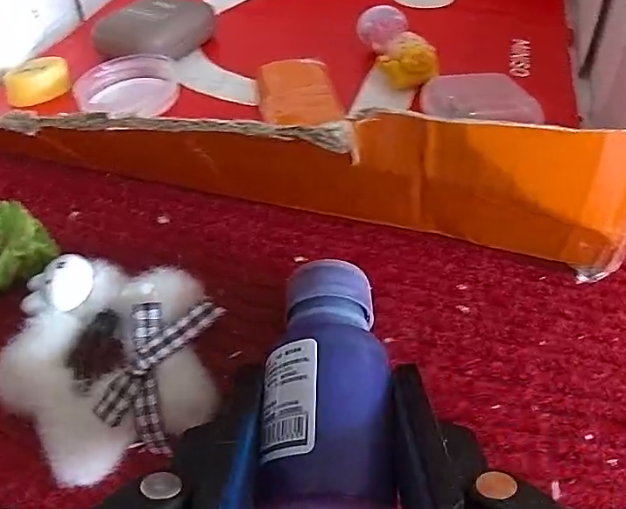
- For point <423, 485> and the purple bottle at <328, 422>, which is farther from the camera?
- The purple bottle at <328, 422>
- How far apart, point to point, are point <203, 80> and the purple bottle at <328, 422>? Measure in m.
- About 0.158 metres
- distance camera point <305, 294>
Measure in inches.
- About 4.8 inches
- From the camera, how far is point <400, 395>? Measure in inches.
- About 4.1 inches
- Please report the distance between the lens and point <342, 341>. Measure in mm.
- About 111 millimetres
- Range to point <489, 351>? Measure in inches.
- About 5.5 inches
